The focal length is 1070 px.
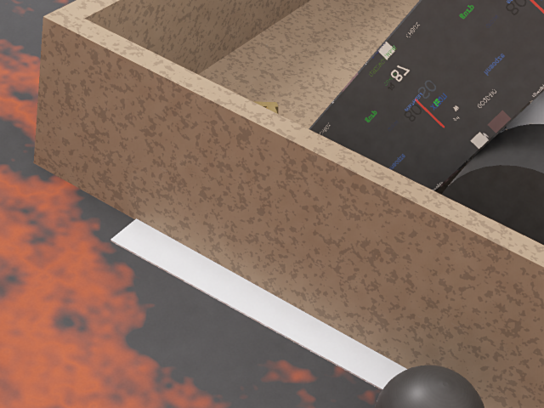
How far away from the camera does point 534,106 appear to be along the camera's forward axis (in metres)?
0.466

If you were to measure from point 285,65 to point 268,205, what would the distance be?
0.181 m

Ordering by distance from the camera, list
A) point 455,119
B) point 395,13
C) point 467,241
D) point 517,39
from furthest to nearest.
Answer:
1. point 395,13
2. point 455,119
3. point 517,39
4. point 467,241

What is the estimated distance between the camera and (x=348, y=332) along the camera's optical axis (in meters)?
0.432

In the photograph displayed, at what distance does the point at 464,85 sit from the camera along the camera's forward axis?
42.7 cm

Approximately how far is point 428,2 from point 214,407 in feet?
0.574

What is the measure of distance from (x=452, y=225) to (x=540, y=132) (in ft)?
0.266

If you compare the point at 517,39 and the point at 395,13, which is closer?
the point at 517,39

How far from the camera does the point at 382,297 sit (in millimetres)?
414

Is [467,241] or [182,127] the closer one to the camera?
[467,241]

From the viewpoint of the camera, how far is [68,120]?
458 millimetres

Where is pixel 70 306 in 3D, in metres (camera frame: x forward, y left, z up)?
(0.418, 0.079, -0.040)

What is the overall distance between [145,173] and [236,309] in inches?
2.73

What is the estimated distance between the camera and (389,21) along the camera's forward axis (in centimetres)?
65.0

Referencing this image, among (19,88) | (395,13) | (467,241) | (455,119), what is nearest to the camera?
(467,241)

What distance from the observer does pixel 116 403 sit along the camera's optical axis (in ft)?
1.261

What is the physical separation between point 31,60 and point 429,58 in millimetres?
221

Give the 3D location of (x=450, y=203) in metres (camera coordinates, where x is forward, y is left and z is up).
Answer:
(0.389, -0.065, 0.000)

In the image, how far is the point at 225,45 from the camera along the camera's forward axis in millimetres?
576

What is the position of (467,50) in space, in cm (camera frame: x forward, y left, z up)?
(41.9, -7.6, 6.0)

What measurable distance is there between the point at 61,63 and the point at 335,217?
133mm

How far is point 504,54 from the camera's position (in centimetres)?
41.2
